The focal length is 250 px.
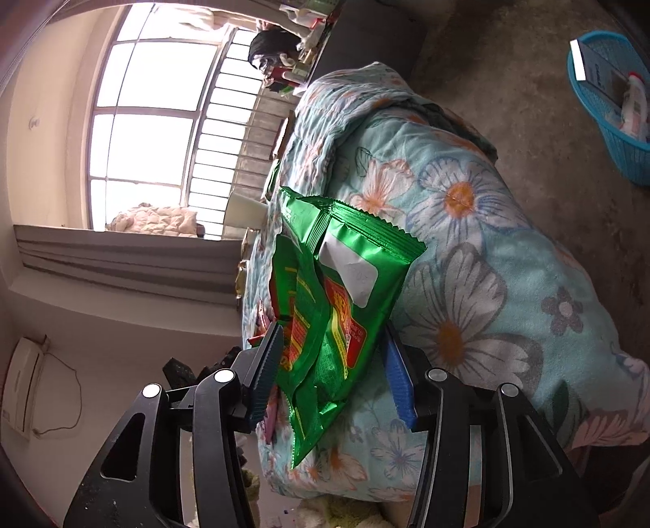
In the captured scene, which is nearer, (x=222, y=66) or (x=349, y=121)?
(x=349, y=121)

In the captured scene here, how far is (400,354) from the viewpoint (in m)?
0.087

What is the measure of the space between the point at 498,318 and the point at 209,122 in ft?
8.036

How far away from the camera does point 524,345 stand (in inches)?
2.49

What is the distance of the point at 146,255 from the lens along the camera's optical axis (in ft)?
4.254

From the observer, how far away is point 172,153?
191.8cm

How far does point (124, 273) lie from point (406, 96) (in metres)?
1.780

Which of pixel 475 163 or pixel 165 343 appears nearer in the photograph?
pixel 475 163

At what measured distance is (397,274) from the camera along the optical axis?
0.088 meters

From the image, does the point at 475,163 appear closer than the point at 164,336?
Yes

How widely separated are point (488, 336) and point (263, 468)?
50.9cm

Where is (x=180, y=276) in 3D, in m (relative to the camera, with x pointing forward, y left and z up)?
(1.435, 1.006, -0.067)

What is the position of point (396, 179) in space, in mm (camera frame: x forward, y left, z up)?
(140, -39, 52)

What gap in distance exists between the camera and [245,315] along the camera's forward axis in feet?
1.915

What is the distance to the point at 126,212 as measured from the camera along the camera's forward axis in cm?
169.2

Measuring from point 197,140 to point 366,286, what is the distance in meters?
2.430

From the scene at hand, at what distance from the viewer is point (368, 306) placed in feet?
0.320

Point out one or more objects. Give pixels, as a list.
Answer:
- crumpled green foil wrapper (349, 284)
- blue basket (609, 102)
